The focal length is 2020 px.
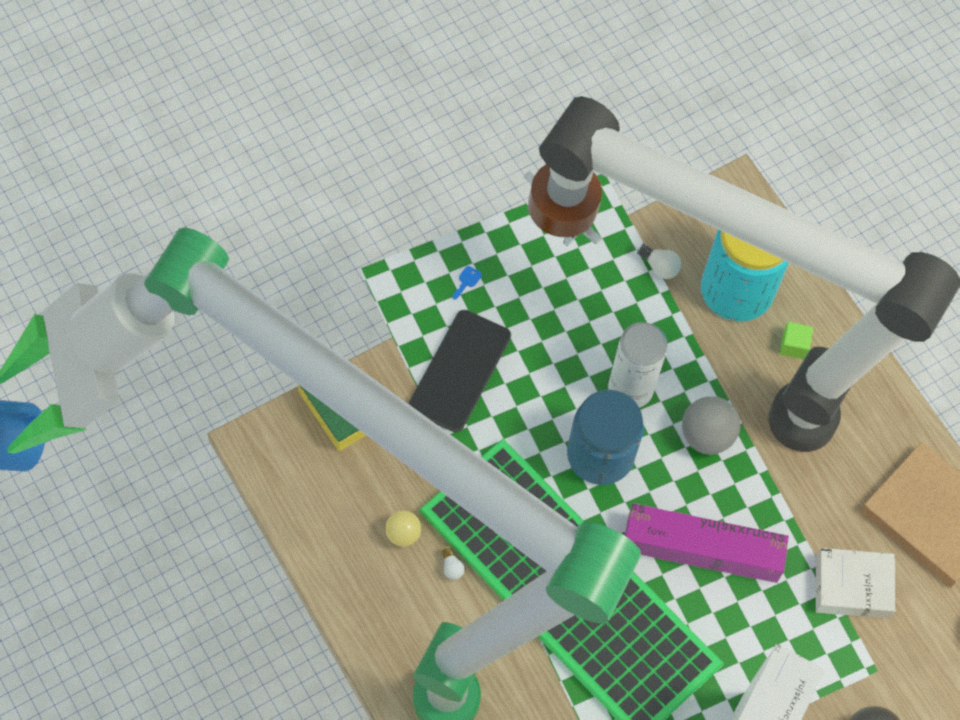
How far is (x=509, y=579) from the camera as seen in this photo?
7.384 ft

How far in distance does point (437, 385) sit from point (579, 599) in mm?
782

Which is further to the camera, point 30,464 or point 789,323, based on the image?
point 789,323

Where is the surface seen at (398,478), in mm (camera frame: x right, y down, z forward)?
(-93, 136, 2312)

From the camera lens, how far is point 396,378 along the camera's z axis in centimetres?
236.2

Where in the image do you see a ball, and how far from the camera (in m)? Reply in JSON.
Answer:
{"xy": [711, 425], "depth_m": 2.285}

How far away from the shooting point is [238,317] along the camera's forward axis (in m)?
1.817

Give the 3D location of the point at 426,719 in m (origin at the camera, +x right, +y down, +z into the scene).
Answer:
(-0.058, 0.386, 2.169)

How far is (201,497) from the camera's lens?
2.983 m

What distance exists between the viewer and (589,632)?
223.0 centimetres

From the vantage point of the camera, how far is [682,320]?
7.899ft

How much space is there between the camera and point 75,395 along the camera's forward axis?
77.63 inches

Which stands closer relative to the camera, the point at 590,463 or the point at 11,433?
the point at 11,433

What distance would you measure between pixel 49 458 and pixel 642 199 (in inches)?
39.71

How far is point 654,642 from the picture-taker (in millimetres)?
2229

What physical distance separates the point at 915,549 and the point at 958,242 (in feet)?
3.430

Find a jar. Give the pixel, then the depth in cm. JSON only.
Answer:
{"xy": [740, 278], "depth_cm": 230.5}

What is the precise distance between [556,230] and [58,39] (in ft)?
4.473
